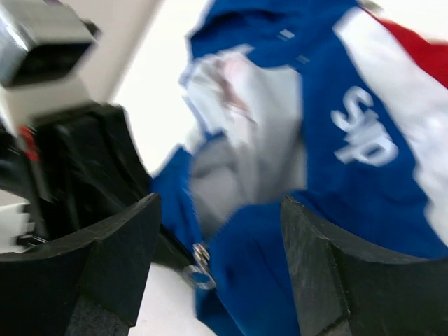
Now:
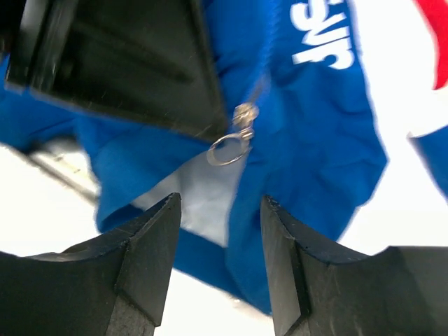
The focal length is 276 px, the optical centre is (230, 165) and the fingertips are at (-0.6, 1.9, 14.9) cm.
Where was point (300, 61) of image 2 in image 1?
[342, 158]
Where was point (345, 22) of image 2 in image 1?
[380, 119]
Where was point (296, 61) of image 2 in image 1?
[339, 157]
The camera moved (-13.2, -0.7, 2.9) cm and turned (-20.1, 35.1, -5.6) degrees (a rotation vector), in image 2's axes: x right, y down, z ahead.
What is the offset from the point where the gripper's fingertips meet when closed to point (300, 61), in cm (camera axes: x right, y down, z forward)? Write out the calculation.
In image 1: (342, 158)
Lens distortion: small
With the camera's turn undone = (342, 158) rotated by (20.1, -35.1, 5.6) degrees = (171, 59)
Disparity in x = 171 - 300 = -129 px
Pixels from centre = 171 - 230 = -59 px
Depth = (focal length * move right - pixels from centre * move ahead) / disparity = (276 * (-13.2) - (-59) * 2.9) / (-129) = (-3643.2 - (-171.1)) / (-129) = -3472.1 / (-129) = 26.9 cm
Right of the camera = (x - centre x) * depth / focal length = (300 - 230) * 26.9 / 276 = 6.8 cm
Down from the camera = (y - centre y) * depth / focal length = (61 - 165) * 26.9 / 276 = -10.1 cm
Offset = (right, down, depth) - fingertips = (6.8, -10.1, 26.9) - (-0.6, 1.9, 14.9) = (7.4, -12.0, 12.0) cm
Between the fingers? no
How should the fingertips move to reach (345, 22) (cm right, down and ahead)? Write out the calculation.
In image 1: (380, 119)
Lens distortion: small
With the camera's turn undone = (380, 119) rotated by (20.1, -35.1, 5.6) degrees = (211, 27)
Disparity in x = 211 - 345 = -134 px
Pixels from centre = 211 - 230 = -19 px
Depth = (focal length * move right - pixels from centre * move ahead) / disparity = (276 * (-13.2) - (-19) * 2.9) / (-134) = (-3643.2 - (-55.1)) / (-134) = -3588.1 / (-134) = 26.8 cm
Right of the camera: about 11.3 cm
Down from the camera: about -14.2 cm
Offset = (right, down, depth) - fingertips = (11.3, -14.2, 26.8) - (-0.6, 1.9, 14.9) = (11.9, -16.1, 11.9) cm
Between the fingers? no
